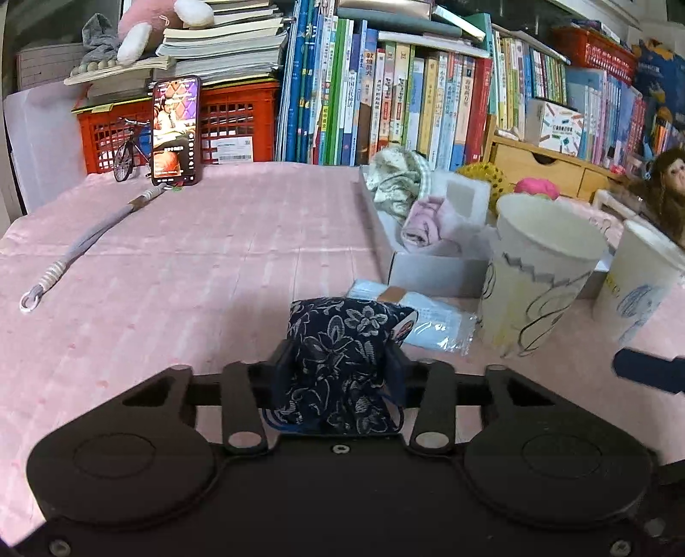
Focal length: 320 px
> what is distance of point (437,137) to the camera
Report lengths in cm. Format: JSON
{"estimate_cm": 52.1}
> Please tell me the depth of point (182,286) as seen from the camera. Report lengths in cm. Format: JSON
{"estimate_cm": 21.5}
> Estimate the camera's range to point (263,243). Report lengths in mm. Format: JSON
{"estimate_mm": 272}
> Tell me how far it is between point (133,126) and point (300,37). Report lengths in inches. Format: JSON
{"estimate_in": 11.7}
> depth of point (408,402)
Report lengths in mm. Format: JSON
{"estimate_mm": 96}
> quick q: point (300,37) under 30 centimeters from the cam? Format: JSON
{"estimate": false}
